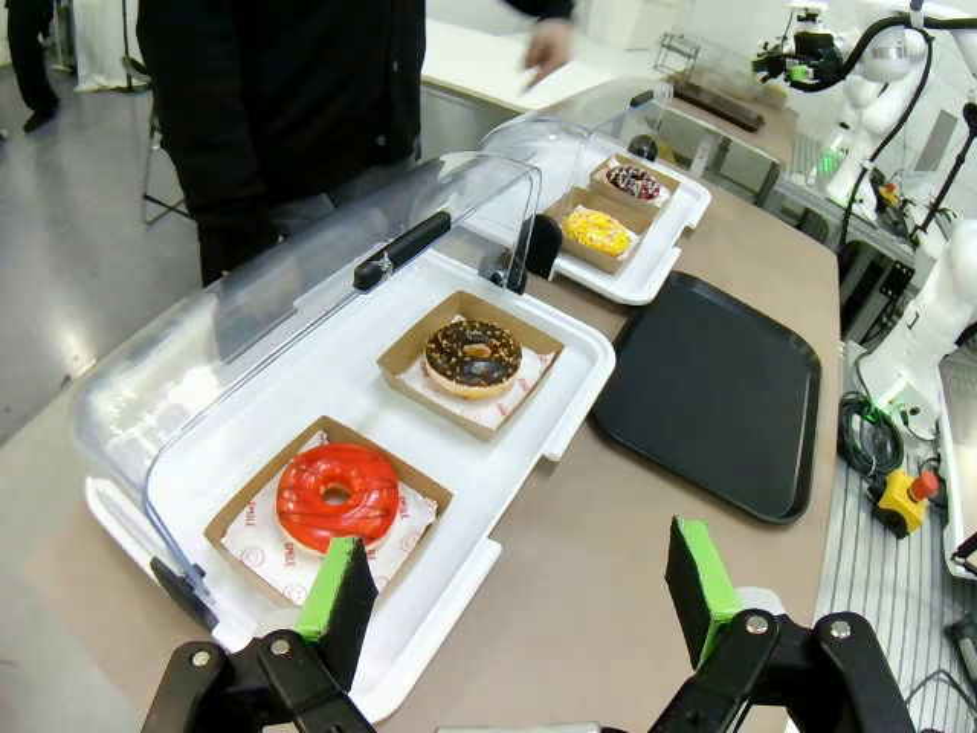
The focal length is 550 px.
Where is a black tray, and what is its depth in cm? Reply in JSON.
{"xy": [710, 393], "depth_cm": 59.9}
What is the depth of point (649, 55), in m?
2.00
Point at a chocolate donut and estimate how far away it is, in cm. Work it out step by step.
Pixel: (473, 358)
Opposite edges: (425, 359), (521, 359)
Size in the image = 521 − 425 = 96 px
True size ≈ 9.3 cm
Distance from the camera = focal length × true size / size in the image = 550 × 9.3 / 96 = 53.3 cm
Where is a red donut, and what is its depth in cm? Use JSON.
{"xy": [357, 477], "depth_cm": 40.0}
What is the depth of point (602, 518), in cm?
46.7
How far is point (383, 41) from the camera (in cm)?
54.9
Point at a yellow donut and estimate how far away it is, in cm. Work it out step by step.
Pixel: (591, 228)
Opposite edges: (565, 220), (628, 240)
Size in the image = √((628 − 565)² + (240 − 220)²) = 66 px
True size ≈ 9.2 cm
Distance from the camera = focal length × true size / size in the image = 550 × 9.2 / 66 = 76.7 cm
